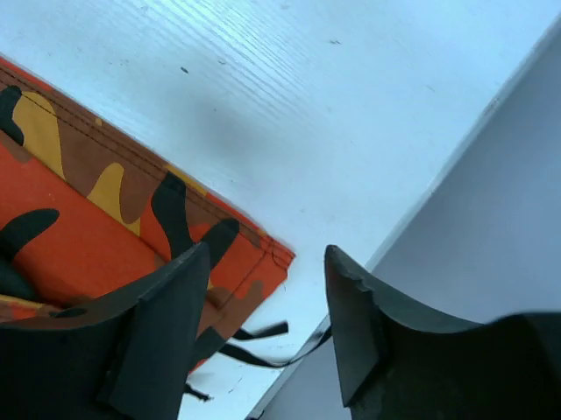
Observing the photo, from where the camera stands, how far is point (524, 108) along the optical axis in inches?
9.94

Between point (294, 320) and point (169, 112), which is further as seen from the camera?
point (294, 320)

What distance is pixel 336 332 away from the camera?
0.121m

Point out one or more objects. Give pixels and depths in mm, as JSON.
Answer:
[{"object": "white side wall", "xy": [491, 219], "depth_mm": 253}]

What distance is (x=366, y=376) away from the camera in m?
0.079

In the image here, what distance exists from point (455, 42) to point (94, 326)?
0.836 feet

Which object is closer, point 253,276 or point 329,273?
point 329,273

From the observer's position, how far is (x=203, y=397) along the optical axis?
0.307m

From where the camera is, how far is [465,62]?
22.8 cm

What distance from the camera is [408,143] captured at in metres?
0.245

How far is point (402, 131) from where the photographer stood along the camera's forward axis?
0.240 meters

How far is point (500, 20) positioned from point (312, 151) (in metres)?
0.148

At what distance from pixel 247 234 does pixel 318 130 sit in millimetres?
87

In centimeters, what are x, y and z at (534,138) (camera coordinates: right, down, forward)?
(18.6, -5.6, 24.9)

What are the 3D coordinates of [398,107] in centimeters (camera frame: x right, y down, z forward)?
(8.0, -7.3, 23.2)

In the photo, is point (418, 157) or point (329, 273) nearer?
point (329, 273)

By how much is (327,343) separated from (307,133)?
8.11 inches

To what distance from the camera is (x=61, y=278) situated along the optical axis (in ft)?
0.745
